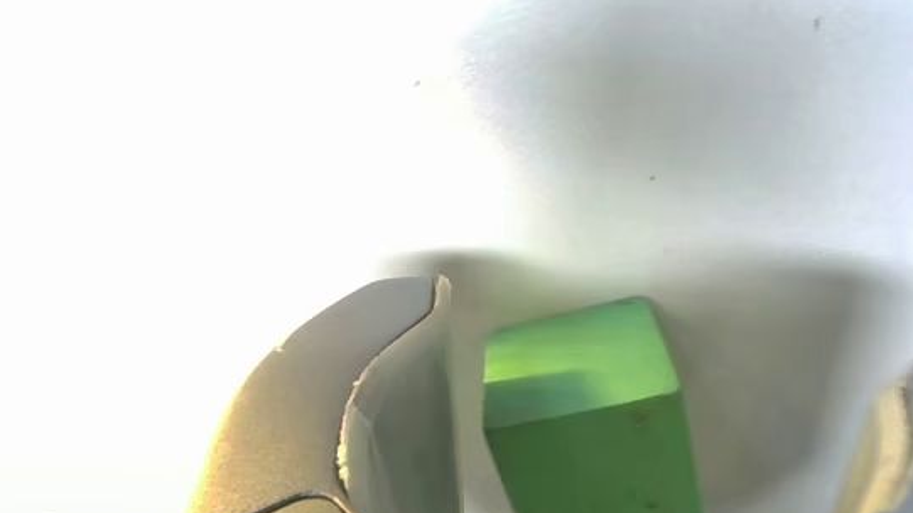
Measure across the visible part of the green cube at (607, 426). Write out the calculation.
True size: about 3.5 cm
Edge pixels: (491, 449), (684, 412)
Apparent size = sqrt((684 - 491)^2 + (449 - 412)^2) = 197 px
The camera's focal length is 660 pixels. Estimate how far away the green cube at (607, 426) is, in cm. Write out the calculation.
Depth = focal length * true size / apparent size = 660 * 3.5 / 197 = 11.7 cm
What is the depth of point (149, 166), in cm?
15.0
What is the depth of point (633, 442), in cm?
11.9
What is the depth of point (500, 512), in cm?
18.5
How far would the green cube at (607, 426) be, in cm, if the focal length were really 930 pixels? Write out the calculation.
Depth = focal length * true size / apparent size = 930 * 3.5 / 197 = 16.5 cm
